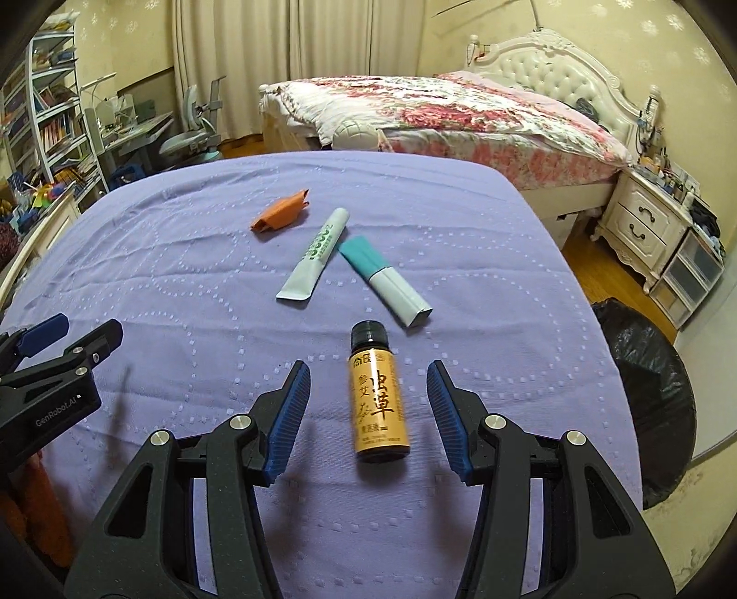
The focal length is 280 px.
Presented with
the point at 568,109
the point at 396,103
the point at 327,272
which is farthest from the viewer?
the point at 568,109

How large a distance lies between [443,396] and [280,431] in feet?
0.190

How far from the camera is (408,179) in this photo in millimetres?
308

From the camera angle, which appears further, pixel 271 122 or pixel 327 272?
pixel 271 122

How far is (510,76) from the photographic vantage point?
1649 millimetres

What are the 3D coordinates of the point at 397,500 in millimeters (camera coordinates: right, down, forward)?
(12, 92, 104)

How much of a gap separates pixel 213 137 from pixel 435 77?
191.0 centimetres

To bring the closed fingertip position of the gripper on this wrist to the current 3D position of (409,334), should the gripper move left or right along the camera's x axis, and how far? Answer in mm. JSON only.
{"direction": "right", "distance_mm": 22}

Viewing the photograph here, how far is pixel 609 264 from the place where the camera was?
1230mm

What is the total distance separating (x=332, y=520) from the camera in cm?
9.7

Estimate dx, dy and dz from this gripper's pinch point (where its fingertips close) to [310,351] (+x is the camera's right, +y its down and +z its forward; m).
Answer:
(-0.035, -0.006, 0.028)

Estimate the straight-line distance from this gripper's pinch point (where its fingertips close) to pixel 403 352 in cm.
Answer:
3.4

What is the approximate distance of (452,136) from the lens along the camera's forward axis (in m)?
0.589

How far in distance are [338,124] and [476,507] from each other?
2.079 feet

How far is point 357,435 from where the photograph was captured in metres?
0.110

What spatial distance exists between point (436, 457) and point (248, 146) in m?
2.904

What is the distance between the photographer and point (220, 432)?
0.220ft

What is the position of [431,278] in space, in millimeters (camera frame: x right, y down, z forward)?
(44, -13, 198)

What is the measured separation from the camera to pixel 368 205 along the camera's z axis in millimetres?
265

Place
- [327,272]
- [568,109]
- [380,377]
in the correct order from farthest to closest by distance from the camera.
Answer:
1. [568,109]
2. [327,272]
3. [380,377]

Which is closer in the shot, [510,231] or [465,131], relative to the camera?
[510,231]

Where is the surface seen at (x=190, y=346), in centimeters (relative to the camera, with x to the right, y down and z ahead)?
(-11.5, 3.2, 15.4)

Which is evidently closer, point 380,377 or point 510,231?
point 380,377

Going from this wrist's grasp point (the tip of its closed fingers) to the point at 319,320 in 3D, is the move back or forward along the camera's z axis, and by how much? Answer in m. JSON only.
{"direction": "forward", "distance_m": 0.043}

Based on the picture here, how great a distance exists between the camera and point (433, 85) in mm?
1253

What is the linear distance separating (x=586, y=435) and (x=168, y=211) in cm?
44.7

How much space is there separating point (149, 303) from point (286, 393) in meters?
0.170
